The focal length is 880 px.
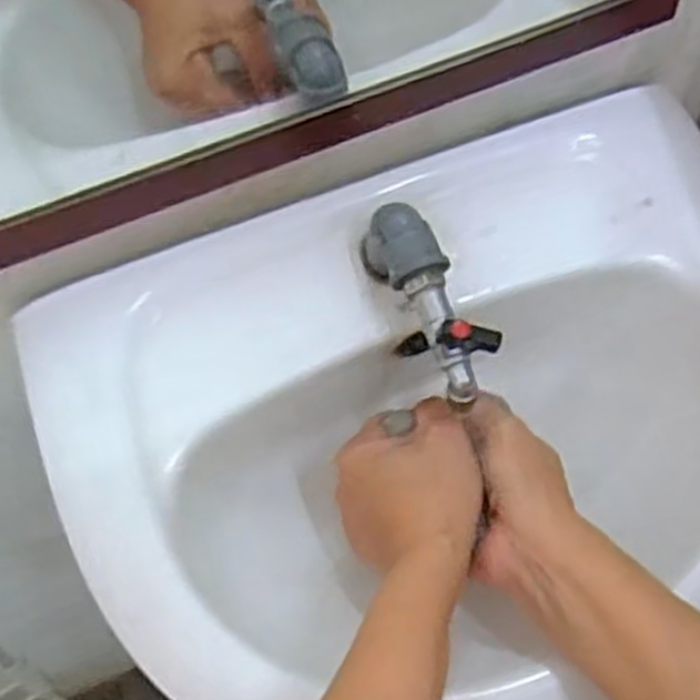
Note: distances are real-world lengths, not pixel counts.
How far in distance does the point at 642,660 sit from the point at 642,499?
0.156m

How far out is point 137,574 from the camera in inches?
18.55

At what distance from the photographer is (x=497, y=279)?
0.524 meters

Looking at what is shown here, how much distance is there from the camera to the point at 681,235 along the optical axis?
522mm

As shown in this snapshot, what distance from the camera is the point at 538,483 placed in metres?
0.455

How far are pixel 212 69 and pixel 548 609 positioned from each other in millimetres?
407

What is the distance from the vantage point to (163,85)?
2.059 feet

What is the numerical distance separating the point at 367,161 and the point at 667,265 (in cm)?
18.9

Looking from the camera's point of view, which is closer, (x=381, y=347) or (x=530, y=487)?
(x=530, y=487)

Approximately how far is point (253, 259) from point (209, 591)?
0.183 metres

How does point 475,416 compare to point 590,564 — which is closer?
point 590,564

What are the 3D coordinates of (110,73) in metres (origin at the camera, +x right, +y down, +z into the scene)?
(-0.166, -0.192, 0.690)

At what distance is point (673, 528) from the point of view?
50.8 cm

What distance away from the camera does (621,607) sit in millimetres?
401

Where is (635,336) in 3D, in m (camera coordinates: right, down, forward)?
(0.174, -0.008, 0.528)

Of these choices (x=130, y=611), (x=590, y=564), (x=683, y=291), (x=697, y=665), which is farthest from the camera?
(x=683, y=291)

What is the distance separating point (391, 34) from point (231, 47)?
125 mm

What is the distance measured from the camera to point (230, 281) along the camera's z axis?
50.5 centimetres

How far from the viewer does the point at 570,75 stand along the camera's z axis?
21.91 inches

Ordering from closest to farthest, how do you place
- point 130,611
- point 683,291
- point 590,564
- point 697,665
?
point 697,665
point 590,564
point 130,611
point 683,291

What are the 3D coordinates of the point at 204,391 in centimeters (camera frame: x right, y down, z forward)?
(-7.7, 2.5, 49.6)

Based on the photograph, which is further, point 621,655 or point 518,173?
point 518,173
